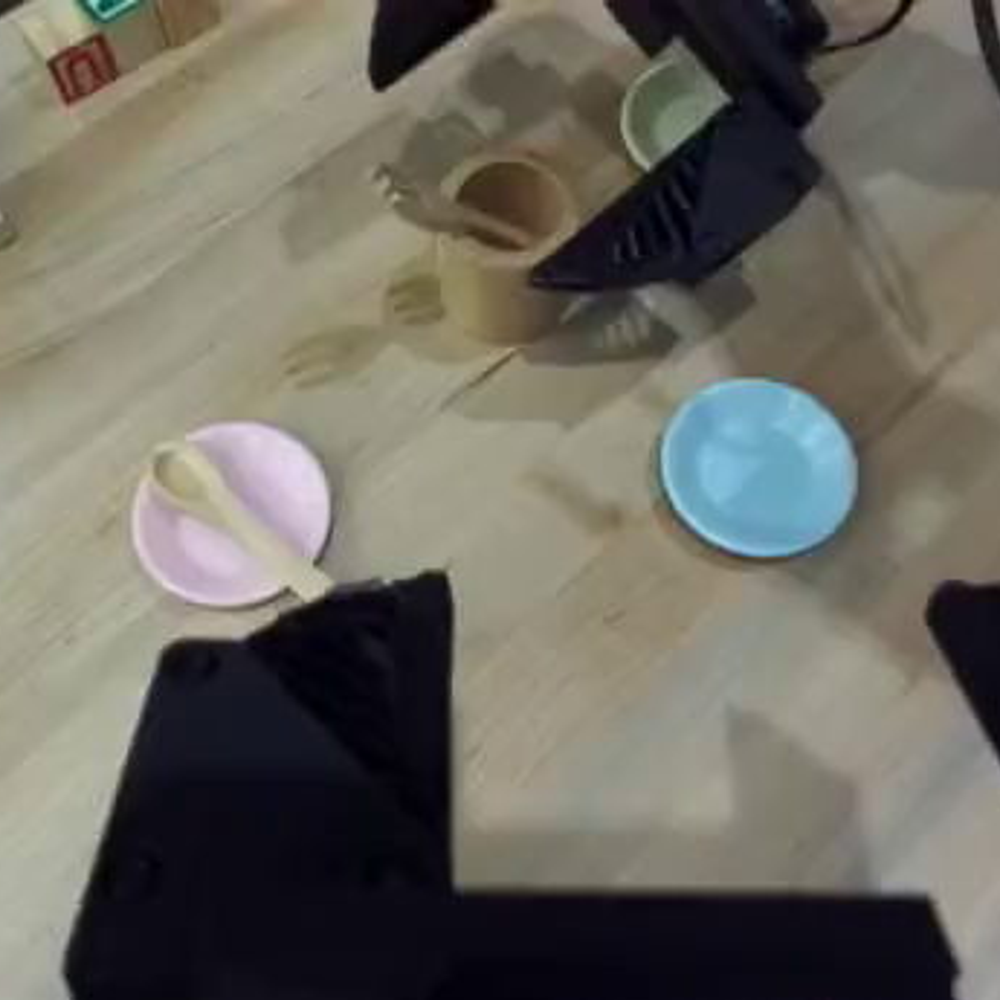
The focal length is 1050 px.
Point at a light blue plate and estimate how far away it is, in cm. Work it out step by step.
Pixel: (757, 444)
Edges: (662, 469), (856, 469)
Size in the image = 856 - 662 = 194 px
Actual size: about 7.9 cm
Depth = focal length * actual size / size in the image = 1050 * 7.9 / 194 = 42.8 cm
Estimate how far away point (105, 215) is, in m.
0.487
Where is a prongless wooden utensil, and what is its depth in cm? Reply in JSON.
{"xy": [184, 473], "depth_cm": 42.4}
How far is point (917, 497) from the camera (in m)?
0.436
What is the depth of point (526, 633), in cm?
41.6
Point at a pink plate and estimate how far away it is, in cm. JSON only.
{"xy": [195, 563], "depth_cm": 42.0}
